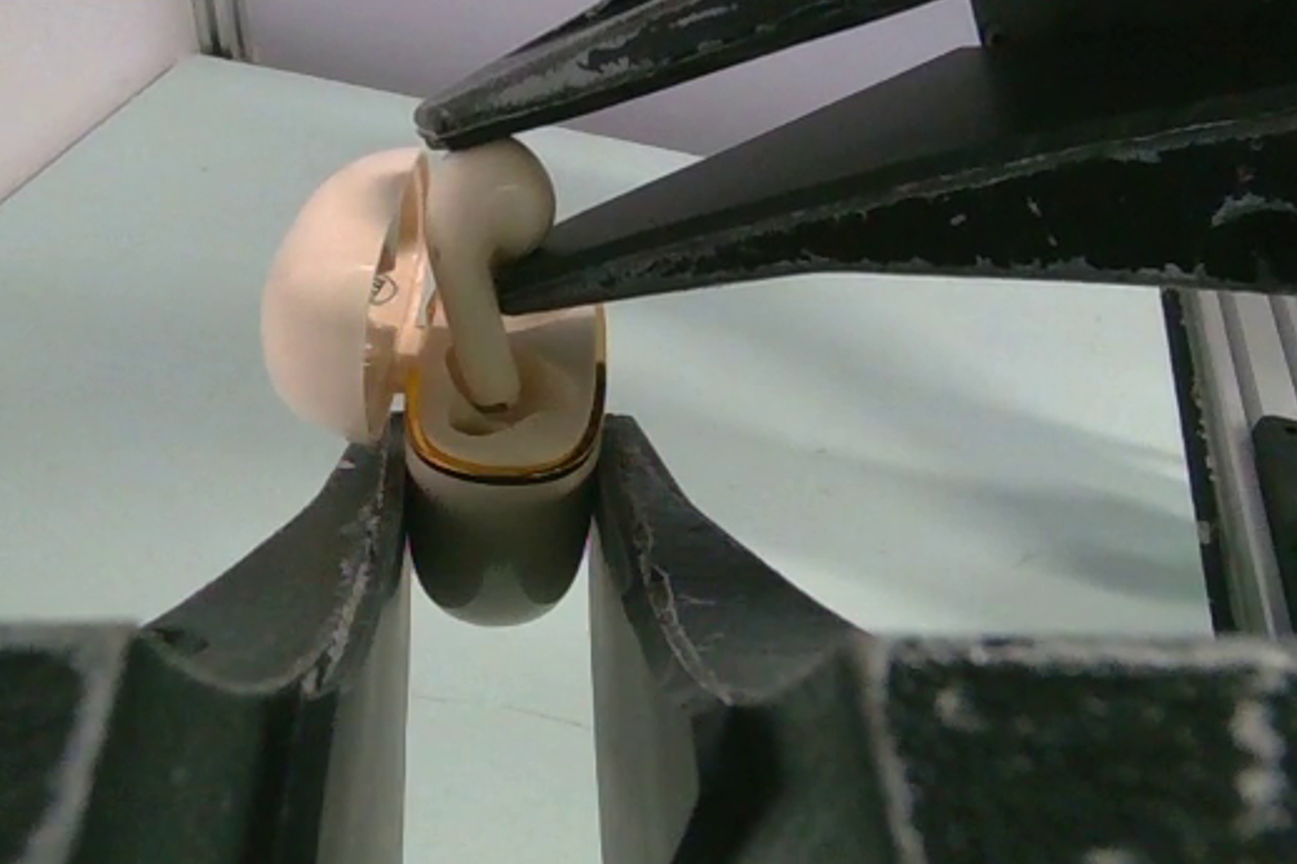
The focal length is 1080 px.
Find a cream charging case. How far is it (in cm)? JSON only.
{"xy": [354, 334], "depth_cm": 11.6}
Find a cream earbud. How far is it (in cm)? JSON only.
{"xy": [494, 196], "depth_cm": 12.1}
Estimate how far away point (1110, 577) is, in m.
0.494
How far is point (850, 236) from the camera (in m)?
0.110
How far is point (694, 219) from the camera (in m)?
0.116
